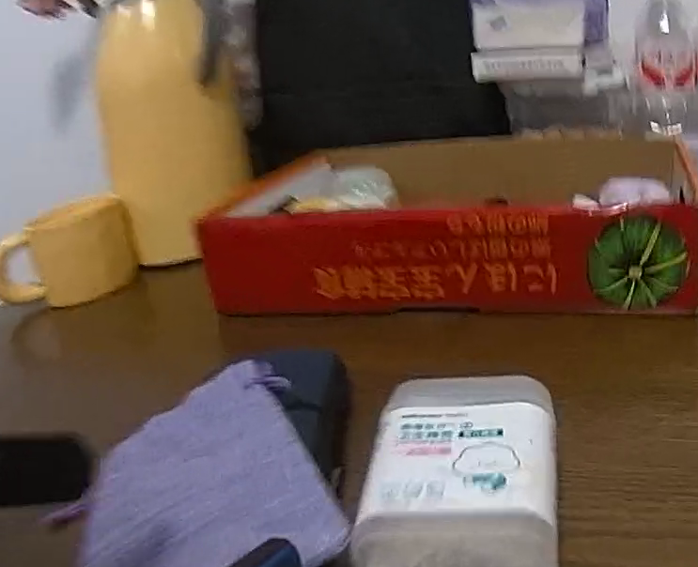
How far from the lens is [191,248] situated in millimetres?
637

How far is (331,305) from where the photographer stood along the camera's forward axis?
45.5cm

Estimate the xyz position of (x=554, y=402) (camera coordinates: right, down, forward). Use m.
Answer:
(0.096, 0.055, 0.314)

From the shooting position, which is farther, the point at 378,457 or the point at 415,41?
the point at 415,41

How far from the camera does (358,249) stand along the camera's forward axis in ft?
1.408

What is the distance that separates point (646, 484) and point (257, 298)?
295 mm

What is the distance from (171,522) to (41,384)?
26.4 cm

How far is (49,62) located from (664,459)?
3.399 feet

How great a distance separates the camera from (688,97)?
61.1 centimetres

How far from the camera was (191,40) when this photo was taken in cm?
59.3

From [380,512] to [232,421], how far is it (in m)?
0.101

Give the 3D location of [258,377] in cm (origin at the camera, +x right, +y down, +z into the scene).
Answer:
(-4.1, 4.1, 31.2)

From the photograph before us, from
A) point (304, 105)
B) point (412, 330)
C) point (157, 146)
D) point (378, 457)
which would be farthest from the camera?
point (304, 105)

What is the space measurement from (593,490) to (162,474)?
0.172 metres

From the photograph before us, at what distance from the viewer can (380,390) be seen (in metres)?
0.356

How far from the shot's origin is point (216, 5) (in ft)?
1.847

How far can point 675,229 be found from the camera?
0.354 m

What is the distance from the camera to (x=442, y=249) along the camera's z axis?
0.409 metres

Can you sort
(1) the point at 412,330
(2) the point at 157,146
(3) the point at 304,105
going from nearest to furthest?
1. (1) the point at 412,330
2. (2) the point at 157,146
3. (3) the point at 304,105

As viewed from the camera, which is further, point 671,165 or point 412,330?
point 671,165

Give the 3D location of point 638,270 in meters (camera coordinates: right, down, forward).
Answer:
(0.161, -0.010, 0.370)

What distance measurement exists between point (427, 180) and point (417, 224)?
23.0cm

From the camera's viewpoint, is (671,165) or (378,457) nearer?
(378,457)
